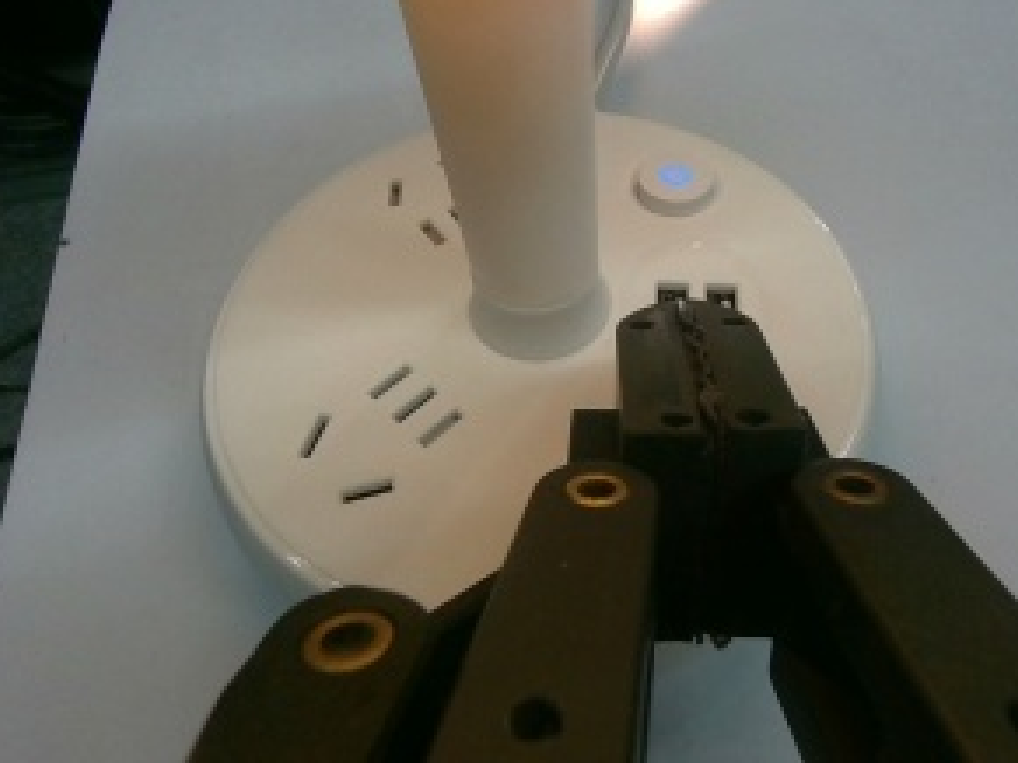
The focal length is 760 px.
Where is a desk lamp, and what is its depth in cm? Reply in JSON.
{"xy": [411, 355], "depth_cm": 12.9}
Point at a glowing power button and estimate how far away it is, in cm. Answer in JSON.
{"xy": [673, 180], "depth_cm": 15.0}
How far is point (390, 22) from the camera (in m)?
0.244
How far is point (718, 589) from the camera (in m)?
0.080
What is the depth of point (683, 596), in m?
0.080
